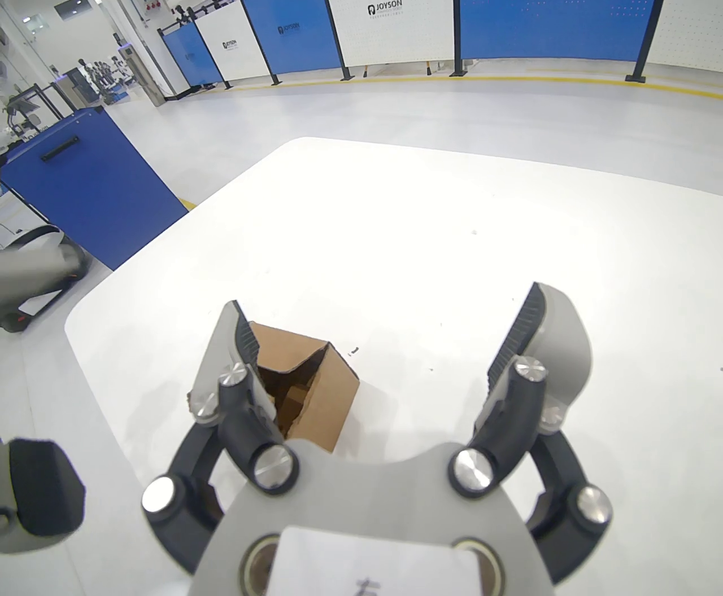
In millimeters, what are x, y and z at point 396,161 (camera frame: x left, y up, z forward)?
(-44, 228, 499)

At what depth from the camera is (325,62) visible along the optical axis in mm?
3624

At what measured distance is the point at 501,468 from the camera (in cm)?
6.1

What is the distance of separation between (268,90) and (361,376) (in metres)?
5.218

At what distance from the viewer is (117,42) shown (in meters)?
3.918

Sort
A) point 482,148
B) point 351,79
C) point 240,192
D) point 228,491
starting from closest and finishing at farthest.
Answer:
point 228,491 < point 240,192 < point 482,148 < point 351,79

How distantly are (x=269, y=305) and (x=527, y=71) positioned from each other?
134.09 inches

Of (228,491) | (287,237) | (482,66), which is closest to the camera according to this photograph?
(228,491)

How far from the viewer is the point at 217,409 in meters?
0.076

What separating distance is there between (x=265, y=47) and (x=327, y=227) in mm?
5146

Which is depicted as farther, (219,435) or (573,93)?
(573,93)

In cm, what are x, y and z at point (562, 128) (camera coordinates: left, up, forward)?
(-123.0, 102.5, 175.1)

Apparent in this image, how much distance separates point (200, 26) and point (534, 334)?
6461 mm

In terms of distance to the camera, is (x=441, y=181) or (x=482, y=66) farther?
(x=482, y=66)

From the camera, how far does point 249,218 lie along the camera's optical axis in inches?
18.53

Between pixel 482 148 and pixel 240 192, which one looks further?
pixel 482 148

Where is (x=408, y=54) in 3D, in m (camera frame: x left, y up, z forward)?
(-0.389, 2.634, 3.027)

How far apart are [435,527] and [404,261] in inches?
11.83

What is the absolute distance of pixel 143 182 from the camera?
1.085m

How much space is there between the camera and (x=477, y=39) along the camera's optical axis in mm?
2559

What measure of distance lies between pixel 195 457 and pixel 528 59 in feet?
12.245

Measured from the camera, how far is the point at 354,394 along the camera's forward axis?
0.244m

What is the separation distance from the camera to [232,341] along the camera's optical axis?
0.091 m
